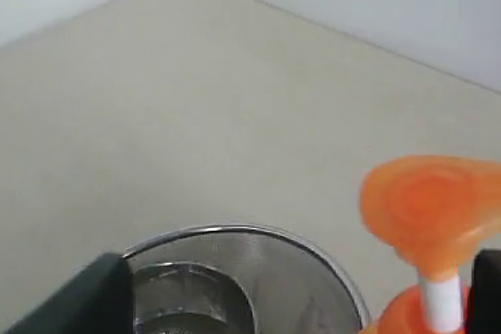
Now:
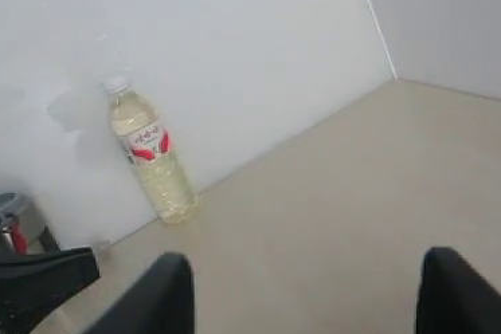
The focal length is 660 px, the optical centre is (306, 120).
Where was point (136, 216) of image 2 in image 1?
out of view
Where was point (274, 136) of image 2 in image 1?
[40, 18]
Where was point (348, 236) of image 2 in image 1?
[108, 130]
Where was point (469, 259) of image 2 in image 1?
[222, 158]
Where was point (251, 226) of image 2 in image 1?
[4, 113]
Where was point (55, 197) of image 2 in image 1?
out of view
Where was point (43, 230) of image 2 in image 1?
out of view
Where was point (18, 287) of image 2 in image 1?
out of view
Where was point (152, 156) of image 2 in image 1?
out of view
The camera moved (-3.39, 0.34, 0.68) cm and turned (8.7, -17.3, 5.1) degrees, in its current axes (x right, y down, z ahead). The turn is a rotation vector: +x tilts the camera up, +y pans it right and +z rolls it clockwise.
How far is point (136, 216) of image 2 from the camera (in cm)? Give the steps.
Same point in image 1: out of view, so can't triangulate
Depth by eye ≈ 96.4 cm
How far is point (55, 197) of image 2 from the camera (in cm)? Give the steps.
Same point in image 1: out of view, so can't triangulate
Depth by eye ≈ 90.4 cm
